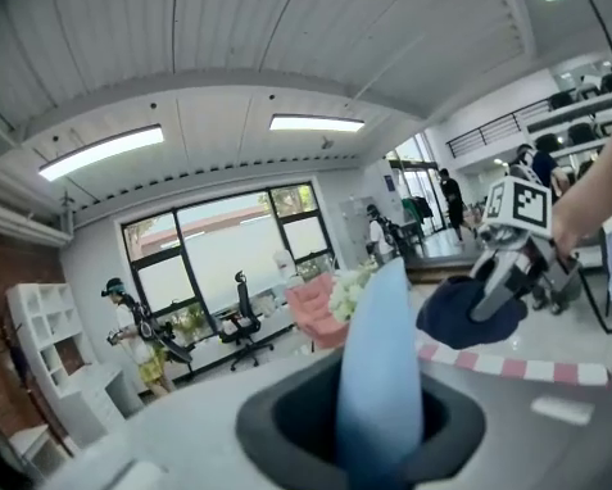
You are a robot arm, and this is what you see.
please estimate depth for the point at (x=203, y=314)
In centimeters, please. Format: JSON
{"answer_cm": 299.6}
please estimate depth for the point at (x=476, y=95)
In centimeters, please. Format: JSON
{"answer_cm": 179.7}
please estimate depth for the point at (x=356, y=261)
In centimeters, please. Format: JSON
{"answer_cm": 367.0}
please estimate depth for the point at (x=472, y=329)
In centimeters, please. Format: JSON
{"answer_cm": 18.4}
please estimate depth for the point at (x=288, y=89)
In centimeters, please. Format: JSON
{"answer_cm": 165.1}
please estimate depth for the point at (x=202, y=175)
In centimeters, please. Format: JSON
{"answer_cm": 302.1}
